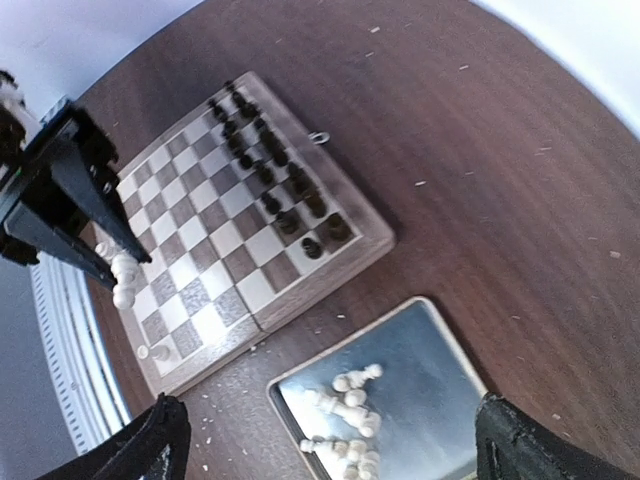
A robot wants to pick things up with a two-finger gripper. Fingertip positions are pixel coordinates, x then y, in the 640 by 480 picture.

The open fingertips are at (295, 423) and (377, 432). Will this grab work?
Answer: No

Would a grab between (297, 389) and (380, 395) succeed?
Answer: Yes

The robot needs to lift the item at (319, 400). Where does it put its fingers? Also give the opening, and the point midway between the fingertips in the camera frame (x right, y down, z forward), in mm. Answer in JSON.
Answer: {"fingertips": [[297, 387], [383, 403]], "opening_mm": 77, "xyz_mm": [13, 139, 276]}

